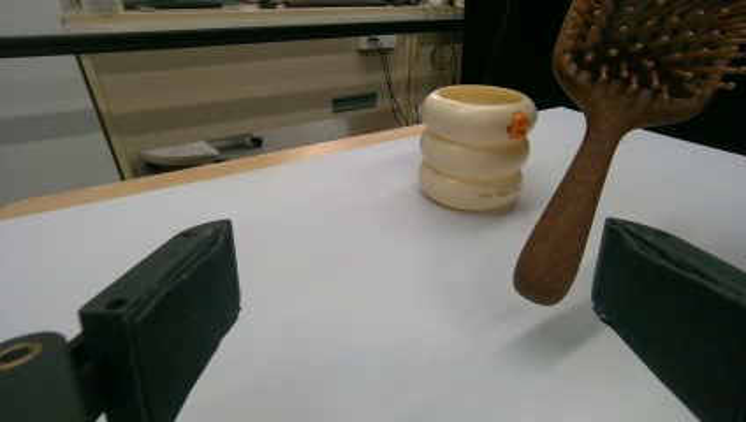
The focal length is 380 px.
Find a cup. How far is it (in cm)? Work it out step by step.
Pixel: (477, 116)
Opposite edges: (420, 144), (528, 150)
Apparent size = sqrt((528 - 420)^2 + (150 - 144)^2) = 108 px
Physical size: about 9.4 cm
Depth = focal length * physical size / apparent size = 380 * 9.4 / 108 = 33.1 cm
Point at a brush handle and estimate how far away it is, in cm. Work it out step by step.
Pixel: (548, 266)
Opposite edges: (533, 301), (603, 125)
Apparent size = sqrt((603 - 533)^2 + (301 - 125)^2) = 189 px
Physical size: about 9.9 cm
Depth = focal length * physical size / apparent size = 380 * 9.9 / 189 = 19.9 cm
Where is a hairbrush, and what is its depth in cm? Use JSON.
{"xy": [646, 51], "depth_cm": 18.6}
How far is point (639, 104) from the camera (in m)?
0.192
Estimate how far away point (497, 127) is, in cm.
30.8
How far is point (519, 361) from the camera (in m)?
0.211
